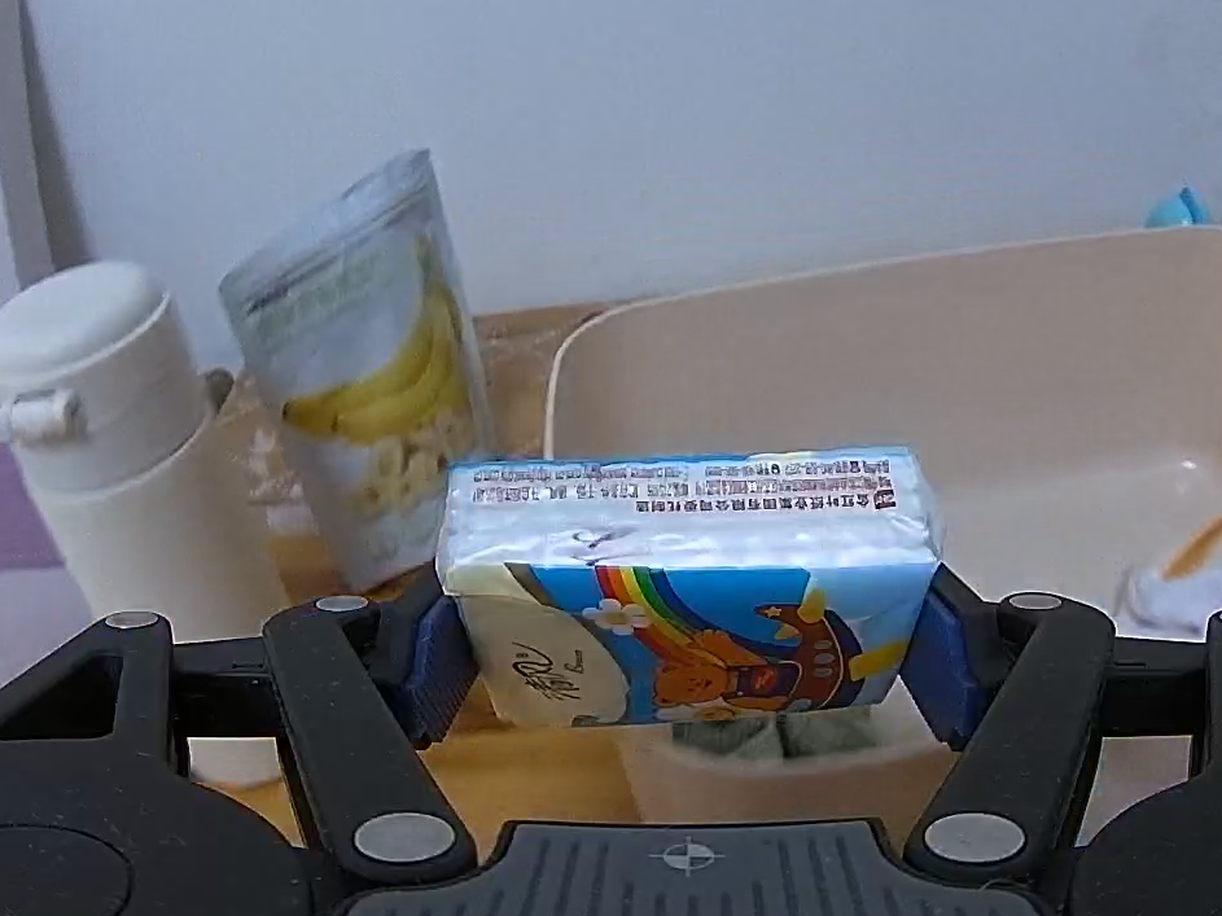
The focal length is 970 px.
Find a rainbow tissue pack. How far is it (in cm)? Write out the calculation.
Location: (732, 584)
Endpoints: (455, 597), (930, 578)
Span in pixels = √((930 - 455)² + (597 - 578)²) = 475 px
Real span ≈ 5.8 cm
Depth = focal length · real span / span in pixels = 970 · 5.8 / 475 = 11.8 cm
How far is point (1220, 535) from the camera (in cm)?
30.6
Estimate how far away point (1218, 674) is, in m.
0.079
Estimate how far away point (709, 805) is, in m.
0.174
